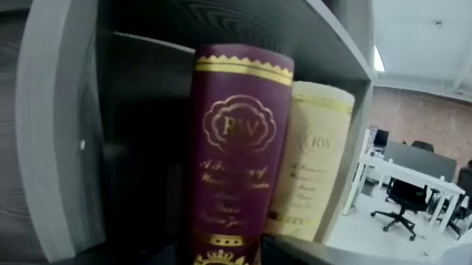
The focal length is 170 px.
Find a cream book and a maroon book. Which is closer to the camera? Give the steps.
Cream book: pixel (321, 110), depth: about 9.1 cm
Maroon book: pixel (240, 83), depth: about 6.5 cm
Comparison: 6.5 < 9.1
Answer: maroon book
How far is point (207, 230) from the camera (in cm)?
7.8
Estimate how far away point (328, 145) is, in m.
0.096
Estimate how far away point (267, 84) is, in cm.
6.7
